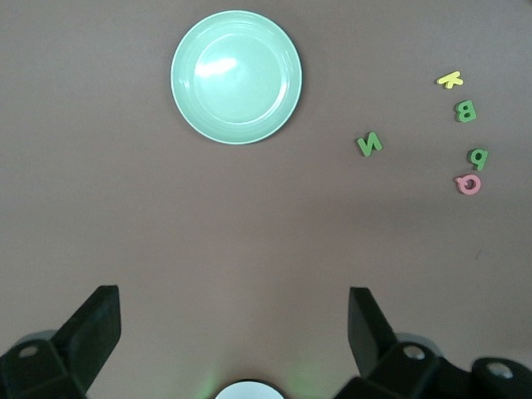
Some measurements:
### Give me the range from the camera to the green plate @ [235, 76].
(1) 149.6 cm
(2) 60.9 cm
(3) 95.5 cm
2

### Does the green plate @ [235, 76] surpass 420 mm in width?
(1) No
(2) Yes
1

